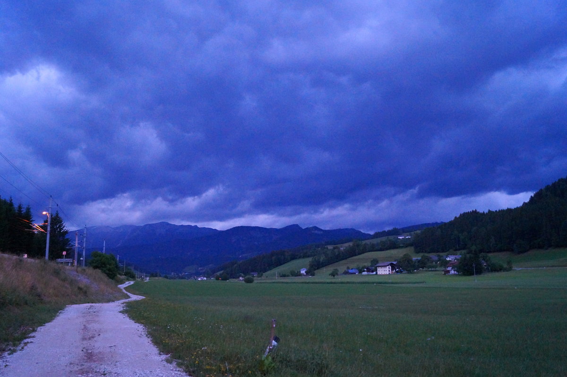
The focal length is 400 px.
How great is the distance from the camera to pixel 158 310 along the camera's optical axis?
84.3ft

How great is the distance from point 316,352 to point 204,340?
3813mm

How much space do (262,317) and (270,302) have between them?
1050 inches

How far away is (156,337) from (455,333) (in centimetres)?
1428

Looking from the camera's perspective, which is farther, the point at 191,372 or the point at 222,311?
the point at 222,311

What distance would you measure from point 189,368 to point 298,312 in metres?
22.4

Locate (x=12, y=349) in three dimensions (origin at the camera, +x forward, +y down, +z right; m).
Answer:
(11.64, 4.70, -7.89)

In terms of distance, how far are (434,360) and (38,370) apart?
1218cm

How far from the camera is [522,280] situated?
252 feet

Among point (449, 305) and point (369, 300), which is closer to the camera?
point (449, 305)

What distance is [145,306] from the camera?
96.4 ft

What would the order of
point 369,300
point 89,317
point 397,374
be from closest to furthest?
point 397,374
point 89,317
point 369,300

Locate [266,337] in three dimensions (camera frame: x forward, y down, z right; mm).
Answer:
(15891, 5924, -684)

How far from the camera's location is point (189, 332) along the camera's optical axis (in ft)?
49.4

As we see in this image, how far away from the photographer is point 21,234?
6881 centimetres

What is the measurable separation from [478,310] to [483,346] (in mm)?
17618

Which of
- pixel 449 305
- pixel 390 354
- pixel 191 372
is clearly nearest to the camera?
pixel 191 372

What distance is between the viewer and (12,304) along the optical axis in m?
21.4

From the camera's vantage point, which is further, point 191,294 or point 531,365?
point 191,294

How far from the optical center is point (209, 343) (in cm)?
1298

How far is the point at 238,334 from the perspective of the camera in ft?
52.0

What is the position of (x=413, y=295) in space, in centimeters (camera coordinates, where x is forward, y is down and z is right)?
(5728, 1527, 1862)

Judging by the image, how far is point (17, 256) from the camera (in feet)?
125
